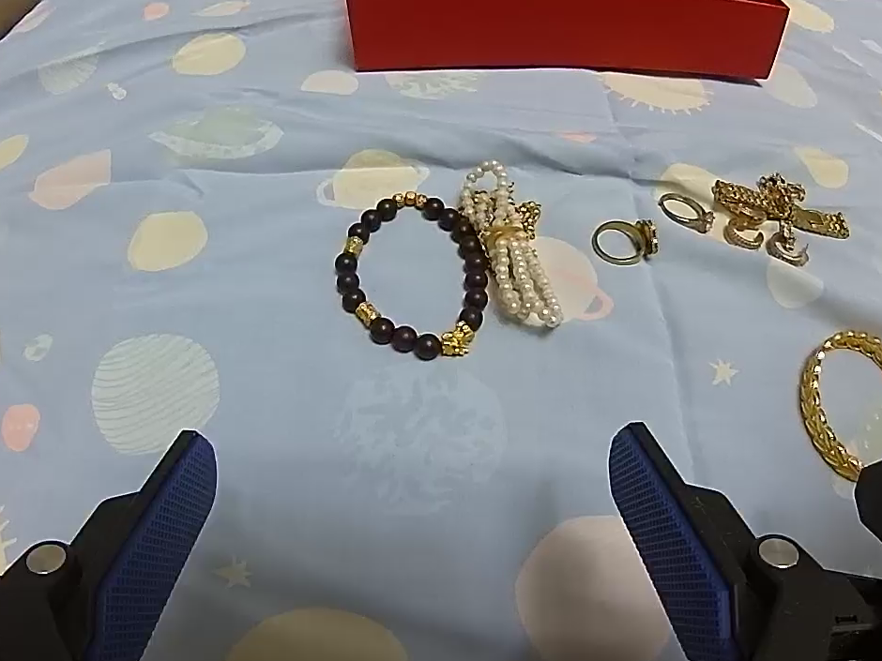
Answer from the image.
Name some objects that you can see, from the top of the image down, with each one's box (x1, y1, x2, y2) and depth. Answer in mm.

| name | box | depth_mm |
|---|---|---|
| pearl bracelet | [460, 160, 564, 328] | 206 |
| dark beaded bracelet | [335, 192, 489, 360] | 189 |
| gold earring | [723, 214, 765, 251] | 219 |
| gold ring | [591, 219, 659, 265] | 212 |
| gold earring | [767, 225, 809, 267] | 213 |

